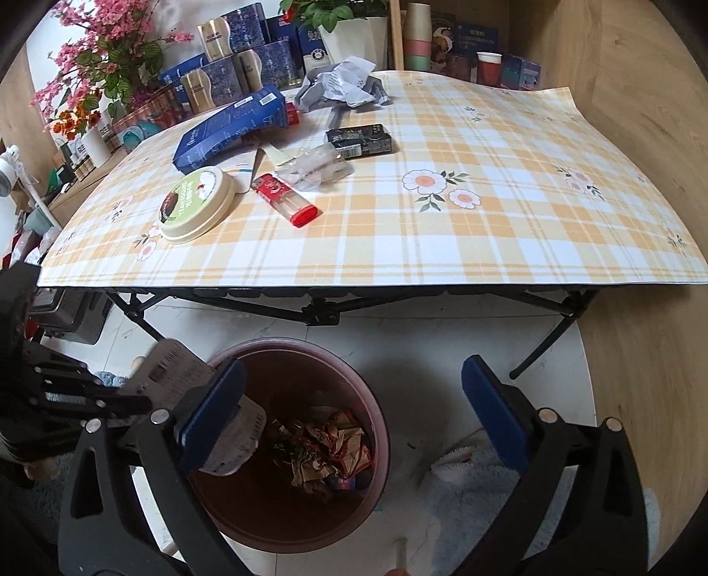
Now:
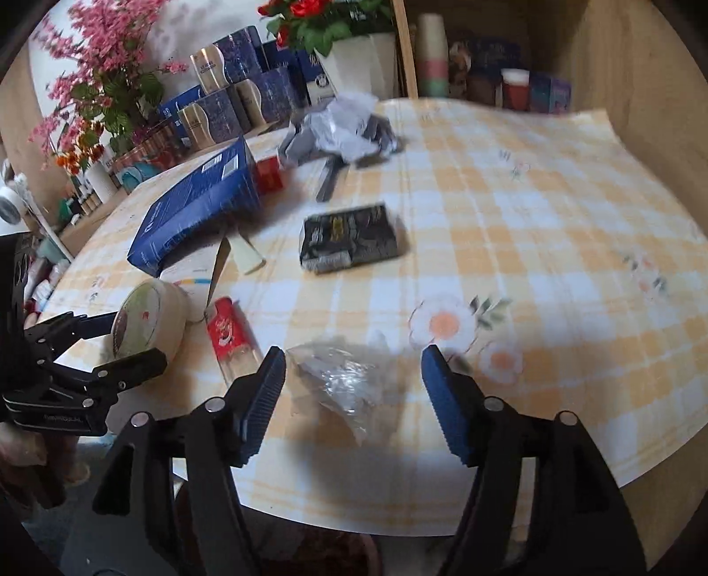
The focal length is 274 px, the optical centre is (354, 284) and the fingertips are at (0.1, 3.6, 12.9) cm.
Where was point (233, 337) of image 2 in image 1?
[283, 187]
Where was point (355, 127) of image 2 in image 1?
[357, 83]
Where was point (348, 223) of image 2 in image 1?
[357, 132]
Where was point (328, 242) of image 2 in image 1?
[346, 139]
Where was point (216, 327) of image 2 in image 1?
[266, 186]
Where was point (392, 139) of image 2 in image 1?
[384, 95]
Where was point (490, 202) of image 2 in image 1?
[455, 132]
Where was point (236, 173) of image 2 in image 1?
[275, 101]
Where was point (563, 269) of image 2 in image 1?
[508, 166]
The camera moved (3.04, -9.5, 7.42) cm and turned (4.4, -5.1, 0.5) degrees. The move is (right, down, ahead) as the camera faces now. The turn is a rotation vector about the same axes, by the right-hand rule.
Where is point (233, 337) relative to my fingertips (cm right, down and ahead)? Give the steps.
In image 1: (283, 187)
Lens distortion: too large to triangulate
Estimated depth ≈ 15.2 cm
Right of the camera ≈ -7.3 cm
Down from the camera ≈ 3.2 cm
Offset = (right, down, depth) − fingertips = (-7.3, 3.2, 15.2) − (0.1, 3.6, 12.9) = (-7.4, -0.4, 2.3) cm
Between the fingers? no
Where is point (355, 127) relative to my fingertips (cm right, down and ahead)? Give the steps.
In image 1: (357, 83)
Lens distortion: significant, but it mostly cancels in the depth
Without the rotation = (357, 83) rotated by (-4.4, 5.1, -0.5) degrees = (379, 113)
Disparity in x = 379 − 355 = 24 px
Pixels from centre = 379 − 354 = 25 px
Depth = (focal length × move right − pixels from centre × move ahead) ÷ disparity = (274 × 3.04 − 25 × 7.42) ÷ 24 = (832.96 − 185.5) ÷ 24 = 647.46 ÷ 24 = 27.0 cm
Right of the camera ≈ 0.2 cm
Down from the camera ≈ -17.5 cm
Offset = (right, down, depth) − fingertips = (0.2, -17.5, 27.0) − (0.1, 3.6, 12.9) = (0.1, -21.1, 14.1) cm
Between the fingers? no
